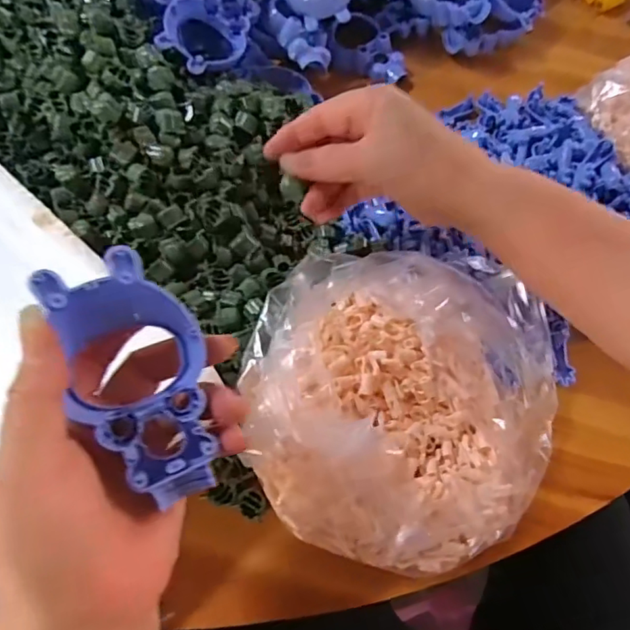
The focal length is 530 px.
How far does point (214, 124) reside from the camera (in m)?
0.422

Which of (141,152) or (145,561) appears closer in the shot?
(145,561)

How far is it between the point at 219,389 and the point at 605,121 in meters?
0.409

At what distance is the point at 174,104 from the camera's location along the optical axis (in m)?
0.421

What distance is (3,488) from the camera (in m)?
0.183

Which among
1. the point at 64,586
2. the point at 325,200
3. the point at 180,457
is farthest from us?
the point at 325,200

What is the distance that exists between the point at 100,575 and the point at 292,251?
0.270 metres

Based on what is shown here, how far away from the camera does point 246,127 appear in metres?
0.427

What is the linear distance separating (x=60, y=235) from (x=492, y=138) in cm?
34.2

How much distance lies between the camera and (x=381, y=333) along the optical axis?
34.6 centimetres

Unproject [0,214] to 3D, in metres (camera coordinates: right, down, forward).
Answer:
(-0.202, -0.063, 0.376)

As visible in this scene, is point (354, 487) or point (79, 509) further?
point (354, 487)

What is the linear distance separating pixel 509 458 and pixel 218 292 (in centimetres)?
22.5

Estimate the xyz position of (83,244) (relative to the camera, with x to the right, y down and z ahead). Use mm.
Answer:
(-140, -41, 347)

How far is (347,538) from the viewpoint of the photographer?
30.1cm

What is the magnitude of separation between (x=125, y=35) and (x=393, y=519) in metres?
0.404

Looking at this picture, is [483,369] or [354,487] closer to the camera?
[354,487]

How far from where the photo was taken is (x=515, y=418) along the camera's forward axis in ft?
1.074

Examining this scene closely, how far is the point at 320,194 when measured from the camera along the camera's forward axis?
335 mm

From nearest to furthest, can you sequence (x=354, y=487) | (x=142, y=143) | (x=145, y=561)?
(x=145, y=561) → (x=354, y=487) → (x=142, y=143)

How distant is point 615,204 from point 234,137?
294 millimetres

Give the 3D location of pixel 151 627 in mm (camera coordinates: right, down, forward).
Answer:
(-66, 128, 211)

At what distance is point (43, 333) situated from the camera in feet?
0.648
